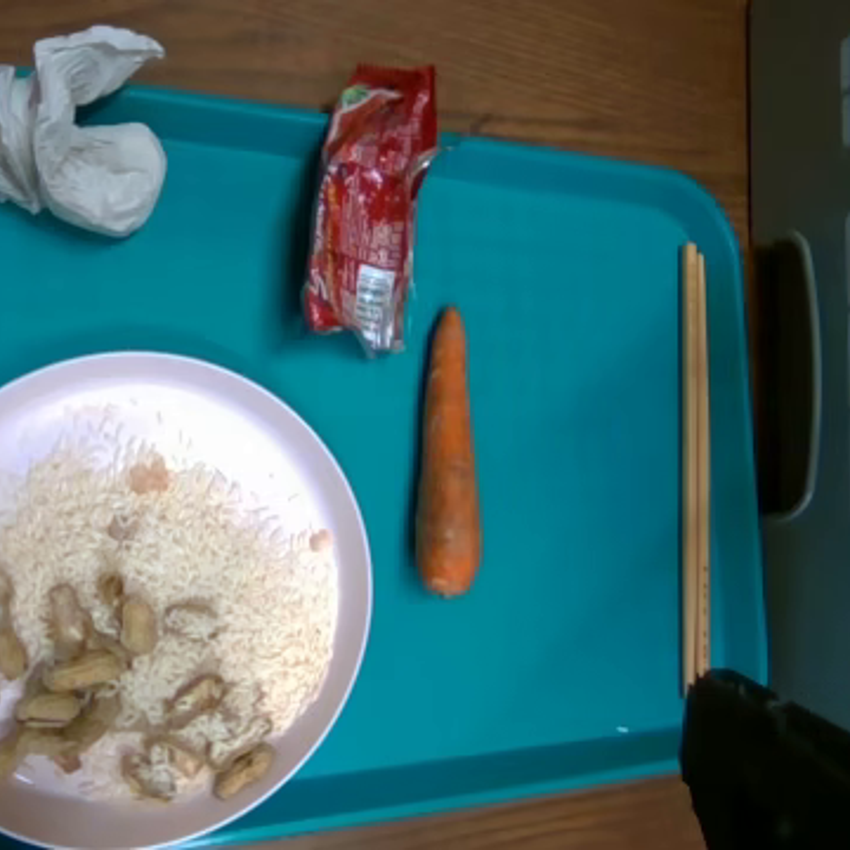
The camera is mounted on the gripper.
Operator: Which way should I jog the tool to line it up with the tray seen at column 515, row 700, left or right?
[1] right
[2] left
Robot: [1] right
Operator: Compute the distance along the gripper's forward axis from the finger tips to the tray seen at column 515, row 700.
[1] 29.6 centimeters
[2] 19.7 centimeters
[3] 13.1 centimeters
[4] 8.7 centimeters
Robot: [2] 19.7 centimeters
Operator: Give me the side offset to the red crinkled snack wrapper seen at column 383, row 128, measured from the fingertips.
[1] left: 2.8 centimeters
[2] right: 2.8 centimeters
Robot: [2] right: 2.8 centimeters
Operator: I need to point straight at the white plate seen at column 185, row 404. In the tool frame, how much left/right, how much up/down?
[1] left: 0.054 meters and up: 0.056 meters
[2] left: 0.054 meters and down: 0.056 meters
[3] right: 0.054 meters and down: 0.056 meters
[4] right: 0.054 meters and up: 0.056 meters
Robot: [2] left: 0.054 meters and down: 0.056 meters
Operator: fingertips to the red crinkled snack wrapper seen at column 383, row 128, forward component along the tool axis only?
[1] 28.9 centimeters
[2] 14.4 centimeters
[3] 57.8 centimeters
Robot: [1] 28.9 centimeters
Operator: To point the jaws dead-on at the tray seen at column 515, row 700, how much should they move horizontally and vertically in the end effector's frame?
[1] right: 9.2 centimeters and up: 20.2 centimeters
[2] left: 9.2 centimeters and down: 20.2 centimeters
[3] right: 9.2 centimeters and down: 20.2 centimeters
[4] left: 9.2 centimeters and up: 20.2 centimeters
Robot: [3] right: 9.2 centimeters and down: 20.2 centimeters
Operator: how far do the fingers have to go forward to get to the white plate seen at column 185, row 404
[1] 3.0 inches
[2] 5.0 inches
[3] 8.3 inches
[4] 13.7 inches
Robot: [3] 8.3 inches
